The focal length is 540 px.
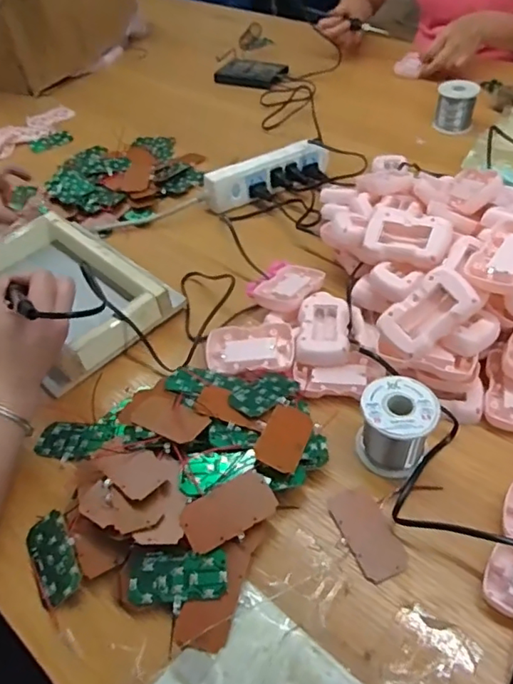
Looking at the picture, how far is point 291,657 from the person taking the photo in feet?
1.22

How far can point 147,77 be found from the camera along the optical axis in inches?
43.82

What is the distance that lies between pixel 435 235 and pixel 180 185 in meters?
0.42

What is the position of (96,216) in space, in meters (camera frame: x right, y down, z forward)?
(-0.227, -0.179, 0.768)

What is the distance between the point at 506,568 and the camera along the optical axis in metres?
0.40

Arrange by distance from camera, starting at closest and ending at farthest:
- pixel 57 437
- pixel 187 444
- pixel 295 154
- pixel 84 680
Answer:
pixel 84 680, pixel 187 444, pixel 57 437, pixel 295 154

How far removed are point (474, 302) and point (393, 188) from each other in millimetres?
228

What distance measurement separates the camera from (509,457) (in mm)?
473

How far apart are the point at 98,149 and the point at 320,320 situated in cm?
55.9

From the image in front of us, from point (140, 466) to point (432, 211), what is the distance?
387 mm

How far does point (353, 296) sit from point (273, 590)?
1.021 ft

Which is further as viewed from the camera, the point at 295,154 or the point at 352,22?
the point at 352,22

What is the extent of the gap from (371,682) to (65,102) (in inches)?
42.74

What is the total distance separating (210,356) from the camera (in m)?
0.55

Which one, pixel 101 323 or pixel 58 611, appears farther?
pixel 101 323

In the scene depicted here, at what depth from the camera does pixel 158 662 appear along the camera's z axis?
0.38 meters

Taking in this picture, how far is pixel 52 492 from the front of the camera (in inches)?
19.07

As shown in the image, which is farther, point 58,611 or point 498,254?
point 498,254

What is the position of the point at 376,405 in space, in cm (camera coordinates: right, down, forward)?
(9.8, 5.2, 44.3)

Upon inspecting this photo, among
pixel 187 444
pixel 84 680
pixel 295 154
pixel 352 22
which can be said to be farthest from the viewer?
pixel 352 22

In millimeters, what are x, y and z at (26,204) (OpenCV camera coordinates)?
(-351, -210, 823)

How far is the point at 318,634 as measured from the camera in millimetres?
386

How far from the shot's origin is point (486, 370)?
0.53 metres
